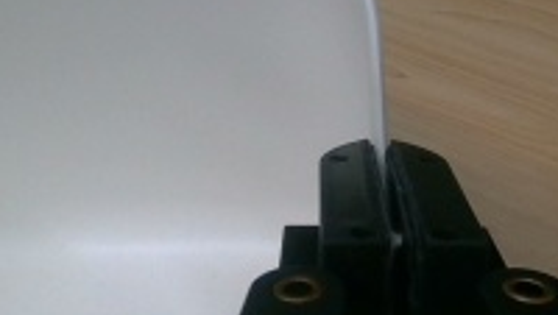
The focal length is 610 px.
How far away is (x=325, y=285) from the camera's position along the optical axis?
0.070 m

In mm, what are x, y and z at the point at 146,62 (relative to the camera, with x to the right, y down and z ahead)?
(-42, -30, 198)

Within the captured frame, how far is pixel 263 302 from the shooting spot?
0.068 metres

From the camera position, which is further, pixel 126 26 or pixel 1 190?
pixel 1 190

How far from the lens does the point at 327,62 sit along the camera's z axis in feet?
0.592

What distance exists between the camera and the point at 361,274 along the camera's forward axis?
0.251 ft

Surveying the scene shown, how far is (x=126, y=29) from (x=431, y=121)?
0.152 m

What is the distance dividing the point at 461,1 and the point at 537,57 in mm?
55

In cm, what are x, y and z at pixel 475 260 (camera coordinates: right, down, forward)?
(2.4, 1.3, 7.4)

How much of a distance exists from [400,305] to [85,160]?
0.601 ft

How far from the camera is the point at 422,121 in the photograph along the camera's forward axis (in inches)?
11.15

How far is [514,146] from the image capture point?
0.870 feet

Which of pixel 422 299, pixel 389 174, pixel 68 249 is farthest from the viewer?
pixel 68 249

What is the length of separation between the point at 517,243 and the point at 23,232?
0.687 ft

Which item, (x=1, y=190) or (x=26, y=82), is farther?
(x=1, y=190)

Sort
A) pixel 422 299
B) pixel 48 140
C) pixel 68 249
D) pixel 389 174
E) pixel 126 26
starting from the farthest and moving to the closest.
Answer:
pixel 68 249 → pixel 48 140 → pixel 126 26 → pixel 389 174 → pixel 422 299

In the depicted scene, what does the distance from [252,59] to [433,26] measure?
0.159 meters

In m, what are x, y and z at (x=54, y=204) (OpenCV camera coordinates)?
(-0.093, 0.020, 0.259)

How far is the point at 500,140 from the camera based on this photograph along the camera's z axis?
26.9 cm

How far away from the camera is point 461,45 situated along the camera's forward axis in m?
0.304

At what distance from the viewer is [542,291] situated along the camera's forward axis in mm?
69

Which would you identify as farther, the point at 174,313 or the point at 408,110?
the point at 408,110

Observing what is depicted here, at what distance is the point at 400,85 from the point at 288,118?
4.45 inches
